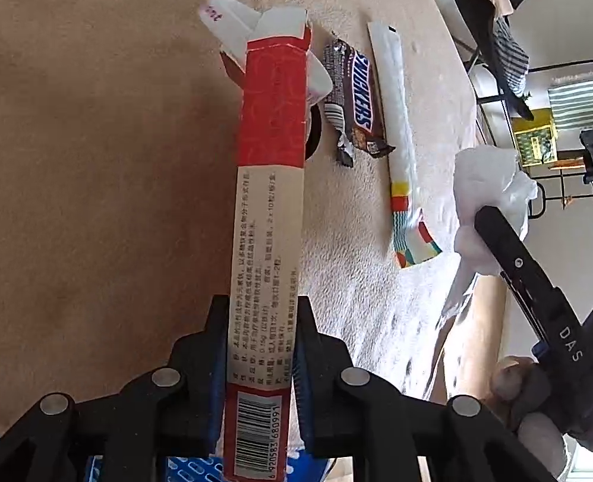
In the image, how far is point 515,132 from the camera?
1848mm

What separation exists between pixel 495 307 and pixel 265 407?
270.2 centimetres

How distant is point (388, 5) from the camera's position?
302 mm

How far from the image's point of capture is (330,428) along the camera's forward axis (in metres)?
0.07

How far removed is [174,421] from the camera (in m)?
0.07

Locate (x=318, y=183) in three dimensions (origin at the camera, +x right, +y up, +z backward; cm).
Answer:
(1.3, 3.2, -20.1)

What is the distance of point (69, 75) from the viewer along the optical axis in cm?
9.7

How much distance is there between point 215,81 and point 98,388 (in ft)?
0.44

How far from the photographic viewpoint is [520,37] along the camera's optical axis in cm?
153.2

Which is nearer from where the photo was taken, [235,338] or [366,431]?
[366,431]

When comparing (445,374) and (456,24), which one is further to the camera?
(456,24)

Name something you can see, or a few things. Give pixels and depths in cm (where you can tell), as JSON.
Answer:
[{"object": "long white wrapper", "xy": [399, 148]}, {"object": "brown blanket", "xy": [19, 136], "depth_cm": 8.7}]

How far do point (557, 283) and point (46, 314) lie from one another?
311.0 cm

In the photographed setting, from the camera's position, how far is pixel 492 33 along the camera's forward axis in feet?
2.76

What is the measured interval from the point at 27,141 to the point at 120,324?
71mm

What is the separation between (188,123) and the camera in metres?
0.14

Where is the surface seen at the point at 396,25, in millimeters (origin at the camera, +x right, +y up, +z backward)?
(106, 211, -312)

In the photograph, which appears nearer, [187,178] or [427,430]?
[427,430]
